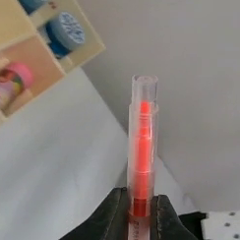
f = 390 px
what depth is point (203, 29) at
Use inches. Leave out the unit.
29

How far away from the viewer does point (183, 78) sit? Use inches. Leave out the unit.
31

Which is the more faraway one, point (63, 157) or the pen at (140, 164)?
point (63, 157)

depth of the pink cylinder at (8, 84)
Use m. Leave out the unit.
0.52

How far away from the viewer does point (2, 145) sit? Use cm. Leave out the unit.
52

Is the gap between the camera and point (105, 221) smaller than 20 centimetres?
yep

